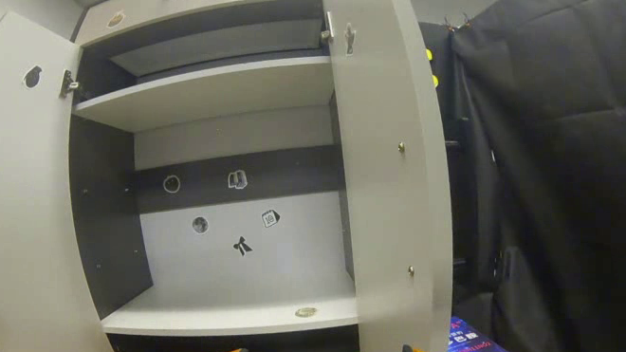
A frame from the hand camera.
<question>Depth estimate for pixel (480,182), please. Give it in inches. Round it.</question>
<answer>38 inches.</answer>
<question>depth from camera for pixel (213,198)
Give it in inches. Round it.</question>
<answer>26 inches.</answer>
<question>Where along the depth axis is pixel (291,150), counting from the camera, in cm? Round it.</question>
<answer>68 centimetres.</answer>
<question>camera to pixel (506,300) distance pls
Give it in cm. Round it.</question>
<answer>82 centimetres.</answer>
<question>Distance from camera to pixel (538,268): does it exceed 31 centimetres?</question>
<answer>Yes.</answer>
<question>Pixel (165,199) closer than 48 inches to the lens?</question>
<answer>Yes.</answer>
